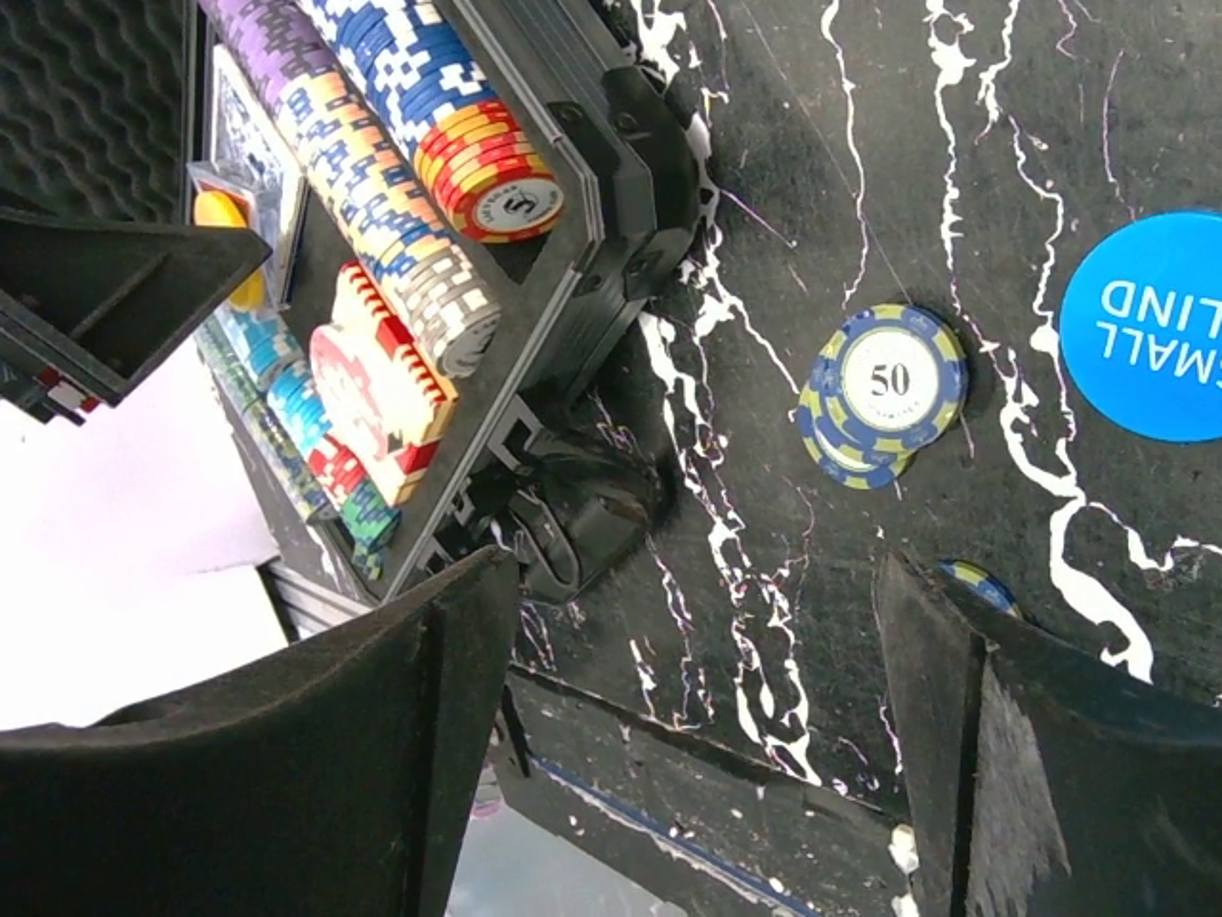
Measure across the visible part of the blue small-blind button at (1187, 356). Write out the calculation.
Physical span ≈ 4.9 cm
Edge pixels: (1187, 213), (1187, 442)
Span in pixels = 442 − 213 = 229 px
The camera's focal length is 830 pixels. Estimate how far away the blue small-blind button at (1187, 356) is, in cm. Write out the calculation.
Distance from the camera = focal length × physical span / span in pixels = 830 × 4.9 / 229 = 17.8 cm
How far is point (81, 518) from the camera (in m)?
0.670
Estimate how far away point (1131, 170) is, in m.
0.176
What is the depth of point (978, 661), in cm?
9.2
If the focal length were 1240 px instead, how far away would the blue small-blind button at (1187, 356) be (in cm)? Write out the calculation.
Distance from the camera = focal length × physical span / span in pixels = 1240 × 4.9 / 229 = 26.5 cm
